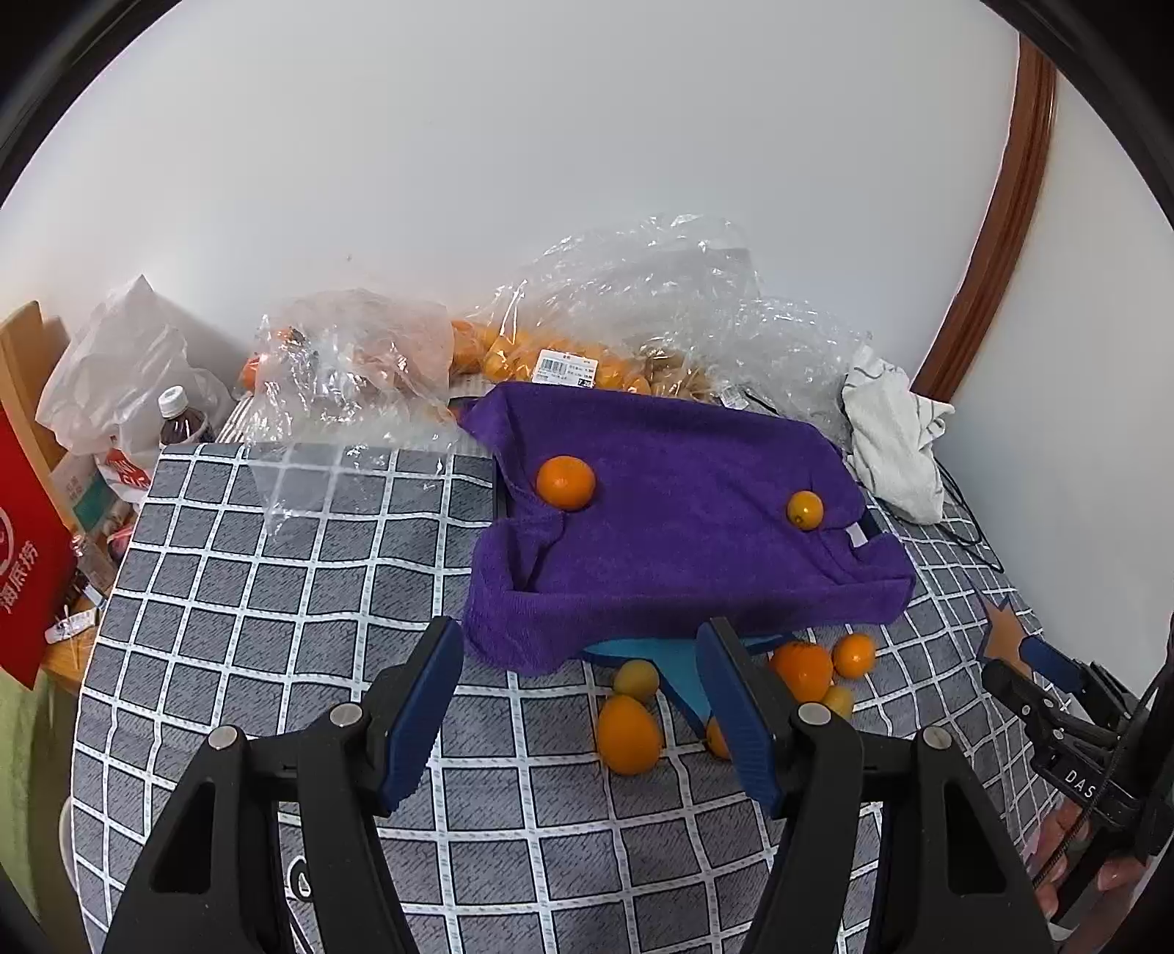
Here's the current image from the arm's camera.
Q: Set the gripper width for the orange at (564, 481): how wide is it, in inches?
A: 1.6 in
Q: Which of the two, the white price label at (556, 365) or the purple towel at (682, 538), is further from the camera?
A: The white price label
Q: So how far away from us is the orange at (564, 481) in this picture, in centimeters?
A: 30.3 cm
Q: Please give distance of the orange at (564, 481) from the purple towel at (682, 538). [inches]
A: 3.8 in
